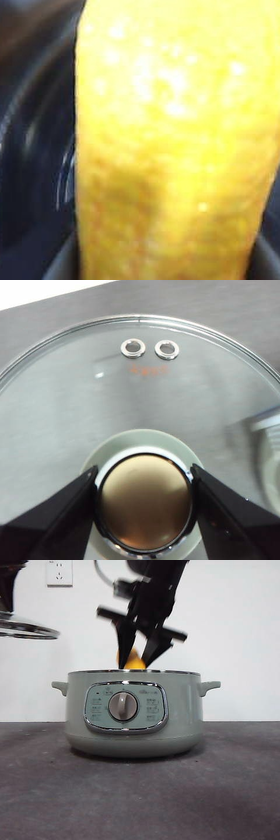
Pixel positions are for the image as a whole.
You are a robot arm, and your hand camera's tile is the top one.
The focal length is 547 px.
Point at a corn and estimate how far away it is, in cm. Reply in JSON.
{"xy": [183, 166], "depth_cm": 8.8}
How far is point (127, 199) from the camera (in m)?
0.092
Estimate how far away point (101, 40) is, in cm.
8.9
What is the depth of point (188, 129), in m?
0.086
